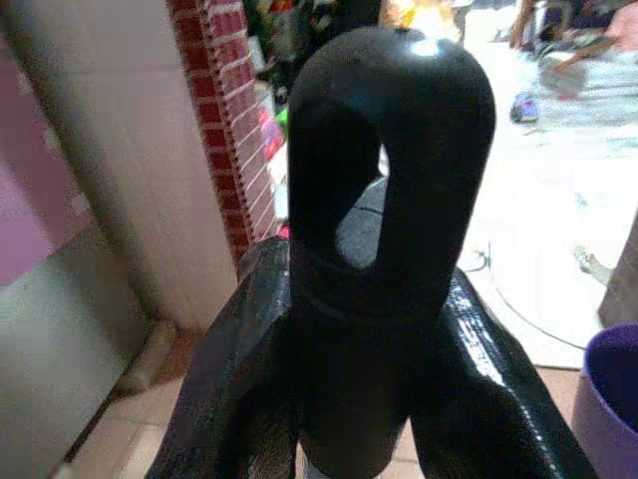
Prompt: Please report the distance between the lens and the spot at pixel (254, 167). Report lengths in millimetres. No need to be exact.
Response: The spot at pixel (254, 167) is at a depth of 974 millimeters.

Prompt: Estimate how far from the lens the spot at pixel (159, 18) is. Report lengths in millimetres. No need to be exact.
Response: The spot at pixel (159, 18) is at a depth of 748 millimeters.

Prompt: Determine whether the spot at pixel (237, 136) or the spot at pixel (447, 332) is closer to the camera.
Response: Between the spot at pixel (447, 332) and the spot at pixel (237, 136), the nearer to the camera turns out to be the spot at pixel (447, 332).

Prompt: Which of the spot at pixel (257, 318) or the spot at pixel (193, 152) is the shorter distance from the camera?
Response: Of the spot at pixel (257, 318) and the spot at pixel (193, 152), the camera is closer to the spot at pixel (257, 318).

